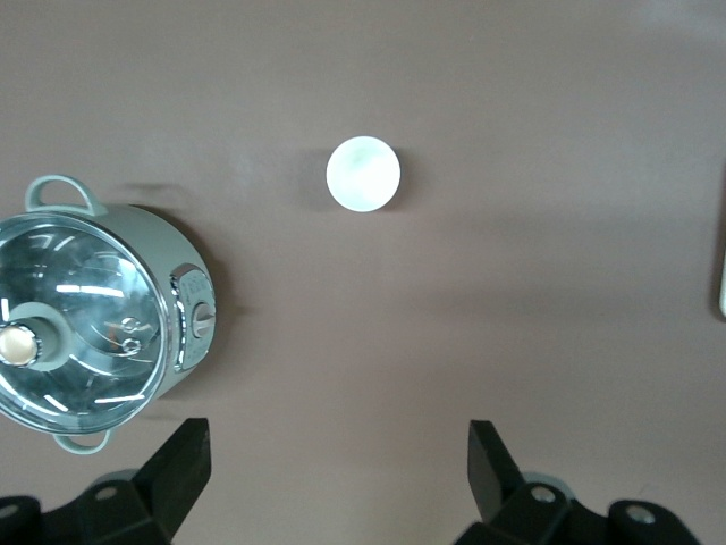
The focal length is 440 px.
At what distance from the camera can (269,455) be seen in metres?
0.616

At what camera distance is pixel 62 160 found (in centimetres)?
55.8

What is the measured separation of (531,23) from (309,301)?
16.66 inches

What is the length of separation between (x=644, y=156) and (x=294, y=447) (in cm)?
58.4

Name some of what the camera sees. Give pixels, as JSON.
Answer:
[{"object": "glass lid", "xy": [96, 329]}]

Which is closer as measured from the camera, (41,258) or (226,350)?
(41,258)

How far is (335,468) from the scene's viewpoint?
61.4 cm

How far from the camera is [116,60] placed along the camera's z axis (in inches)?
20.94

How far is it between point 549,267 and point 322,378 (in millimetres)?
327

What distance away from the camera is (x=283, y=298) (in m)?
0.575

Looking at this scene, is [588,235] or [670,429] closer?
[588,235]

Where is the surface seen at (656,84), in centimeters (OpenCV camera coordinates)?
(33.5, -22.3, 50.4)

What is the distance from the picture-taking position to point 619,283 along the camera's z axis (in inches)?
21.53

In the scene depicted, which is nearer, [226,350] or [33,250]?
[33,250]

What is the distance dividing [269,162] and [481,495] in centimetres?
48.8

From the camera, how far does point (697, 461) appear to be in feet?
1.911

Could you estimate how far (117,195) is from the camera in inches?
22.14

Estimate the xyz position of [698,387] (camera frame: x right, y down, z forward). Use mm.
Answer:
(430, 143, 565)
